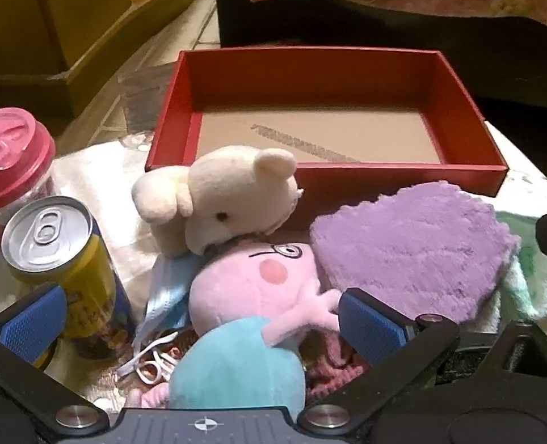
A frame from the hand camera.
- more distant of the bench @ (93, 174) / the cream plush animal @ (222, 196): the bench
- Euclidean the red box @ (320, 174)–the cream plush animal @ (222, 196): 90 mm
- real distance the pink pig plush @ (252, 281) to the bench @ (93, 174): 228 mm
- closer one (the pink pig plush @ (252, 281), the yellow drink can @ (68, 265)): the yellow drink can
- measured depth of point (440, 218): 245 mm
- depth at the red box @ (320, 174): 305 mm
